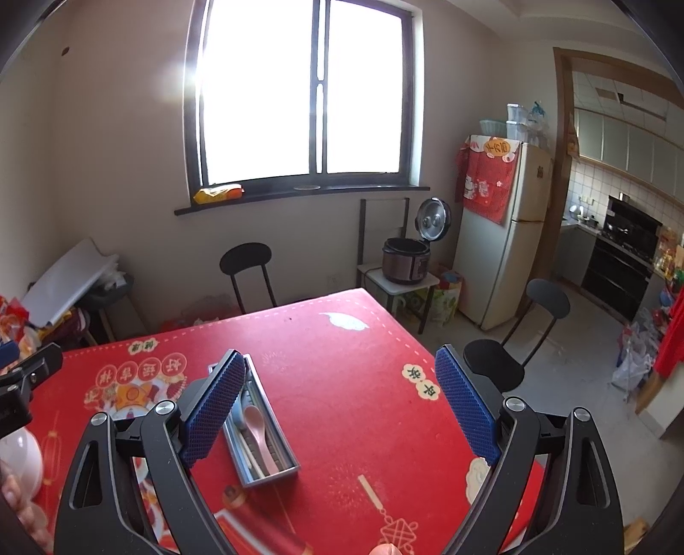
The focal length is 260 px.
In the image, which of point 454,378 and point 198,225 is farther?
point 198,225

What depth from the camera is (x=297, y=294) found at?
1628mm

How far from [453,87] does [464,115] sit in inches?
9.16

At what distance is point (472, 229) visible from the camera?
1.675m

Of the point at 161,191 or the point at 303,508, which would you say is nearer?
the point at 303,508

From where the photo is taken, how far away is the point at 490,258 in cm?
158.1

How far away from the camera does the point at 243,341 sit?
0.632m

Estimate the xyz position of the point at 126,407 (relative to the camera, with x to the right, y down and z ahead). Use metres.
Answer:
(-0.469, 0.277, 0.399)

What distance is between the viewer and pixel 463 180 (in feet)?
5.353

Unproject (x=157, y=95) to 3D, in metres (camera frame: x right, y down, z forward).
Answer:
(-0.857, -0.896, 0.788)

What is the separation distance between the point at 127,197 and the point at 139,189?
0.260 feet

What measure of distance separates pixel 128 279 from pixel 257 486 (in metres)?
1.135

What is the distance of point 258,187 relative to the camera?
4.422 ft

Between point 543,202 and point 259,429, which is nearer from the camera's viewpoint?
point 259,429

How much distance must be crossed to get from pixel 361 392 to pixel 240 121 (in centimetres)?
136.9

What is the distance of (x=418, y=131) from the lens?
4.945ft

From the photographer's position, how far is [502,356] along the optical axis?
955 millimetres
